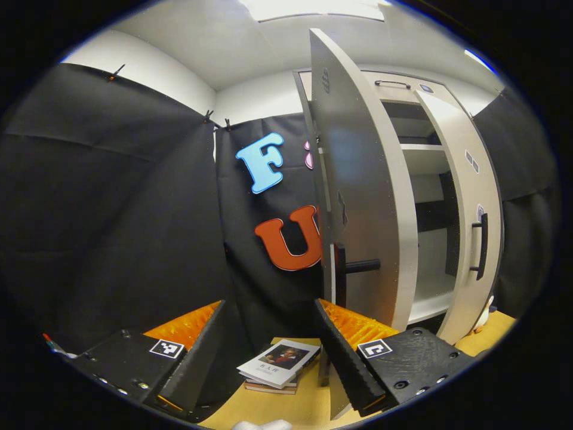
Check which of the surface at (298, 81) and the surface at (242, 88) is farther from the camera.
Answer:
surface at (242, 88)
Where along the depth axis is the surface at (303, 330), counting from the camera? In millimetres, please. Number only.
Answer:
939
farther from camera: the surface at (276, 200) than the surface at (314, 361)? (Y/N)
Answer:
Y
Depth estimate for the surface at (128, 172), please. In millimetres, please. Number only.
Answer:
449
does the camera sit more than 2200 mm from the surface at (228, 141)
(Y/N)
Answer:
N
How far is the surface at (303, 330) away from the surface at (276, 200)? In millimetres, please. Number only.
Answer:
854
